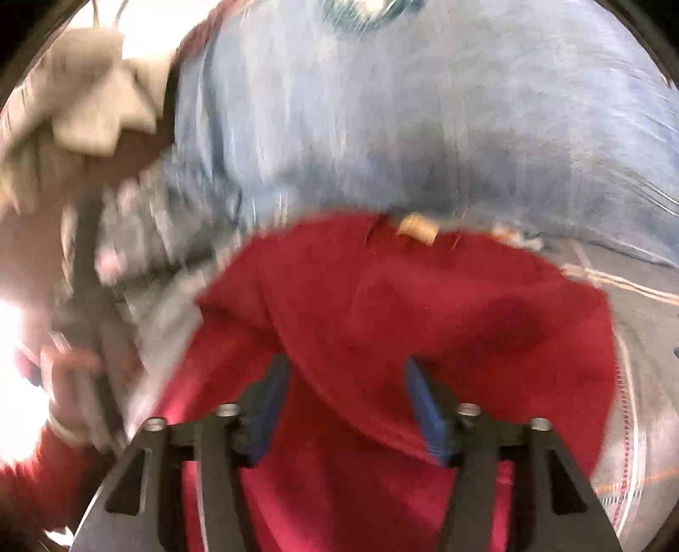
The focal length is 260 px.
Operator: From where this photo was taken, how far away is the shirt at x=425, y=306, in cm? Digits only.
Robot: 19.9
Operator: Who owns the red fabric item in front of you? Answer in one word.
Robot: Unknown
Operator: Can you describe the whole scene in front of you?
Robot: A piece of red fabric lies between the two dark gripper fingers, with faded blue denim-like fabric above it and greyish fabric with stitched lines to the right. On the left, a blurry hand and other out-of-focus items appear near a bright light.
